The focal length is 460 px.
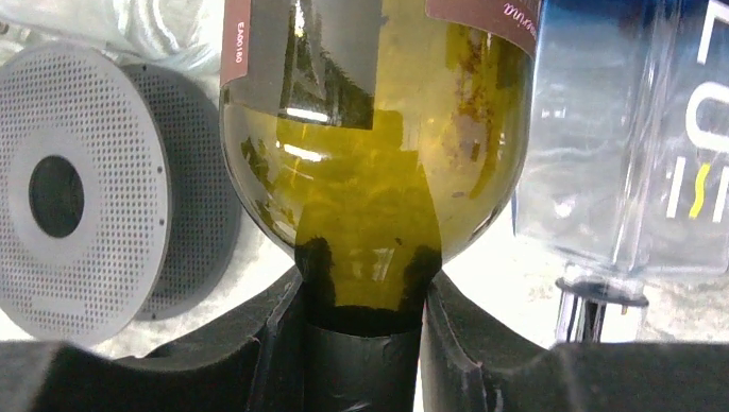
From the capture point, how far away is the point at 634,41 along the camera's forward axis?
142 mm

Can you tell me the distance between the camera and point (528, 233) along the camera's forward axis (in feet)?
0.584

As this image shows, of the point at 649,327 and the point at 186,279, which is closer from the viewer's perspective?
the point at 649,327

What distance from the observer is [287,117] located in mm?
86

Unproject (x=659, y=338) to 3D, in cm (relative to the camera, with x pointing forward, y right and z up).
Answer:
(22.8, 15.1, -6.8)

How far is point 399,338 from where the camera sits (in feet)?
0.348

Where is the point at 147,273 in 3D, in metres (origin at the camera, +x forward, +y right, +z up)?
(0.276, -0.127, -0.040)

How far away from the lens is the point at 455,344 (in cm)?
7.5

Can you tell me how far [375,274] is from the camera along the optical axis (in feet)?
0.331

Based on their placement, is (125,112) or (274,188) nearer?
(274,188)

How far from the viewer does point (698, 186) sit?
0.471ft

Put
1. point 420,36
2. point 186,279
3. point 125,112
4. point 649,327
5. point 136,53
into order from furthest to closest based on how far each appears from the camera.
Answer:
point 186,279
point 136,53
point 125,112
point 649,327
point 420,36

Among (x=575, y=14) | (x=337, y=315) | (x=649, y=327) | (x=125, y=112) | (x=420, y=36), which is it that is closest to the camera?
(x=420, y=36)

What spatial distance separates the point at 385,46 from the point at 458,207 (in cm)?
3.6

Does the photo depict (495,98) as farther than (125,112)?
No

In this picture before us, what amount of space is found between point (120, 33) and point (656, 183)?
29.9cm

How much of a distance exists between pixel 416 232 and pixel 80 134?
277 millimetres

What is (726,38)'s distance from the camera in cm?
13.7

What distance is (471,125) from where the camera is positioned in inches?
3.46

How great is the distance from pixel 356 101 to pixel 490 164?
32 millimetres

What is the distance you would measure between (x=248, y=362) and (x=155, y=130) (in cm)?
23.0

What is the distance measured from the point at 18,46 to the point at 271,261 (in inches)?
9.53

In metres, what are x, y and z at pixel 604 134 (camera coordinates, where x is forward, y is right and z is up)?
(0.148, 0.079, 0.024)
